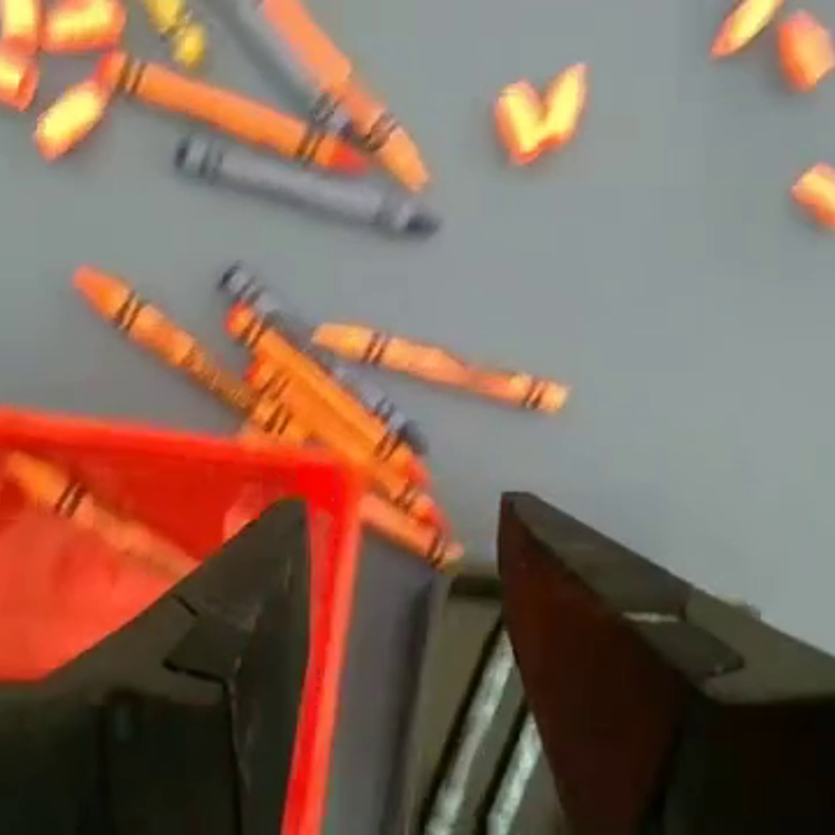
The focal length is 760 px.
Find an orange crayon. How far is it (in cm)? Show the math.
Location: (151, 82)
Edge pixels: (101, 62), (364, 166)
Size in the image = √((364 − 101)² + (166 − 62)²) = 283 px
True size ≈ 9.0 cm
Distance = focal length × true size ÷ size in the image = 760 × 9.0 ÷ 283 = 24.2 cm
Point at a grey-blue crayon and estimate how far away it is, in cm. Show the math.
Location: (358, 200)
Edge pixels: (177, 149), (438, 223)
Size in the image = √((438 − 177)² + (223 − 149)²) = 271 px
True size ≈ 9.1 cm
Distance = focal length × true size ÷ size in the image = 760 × 9.1 ÷ 271 = 25.5 cm
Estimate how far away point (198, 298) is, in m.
0.252
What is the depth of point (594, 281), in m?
0.278
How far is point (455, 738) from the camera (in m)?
0.271
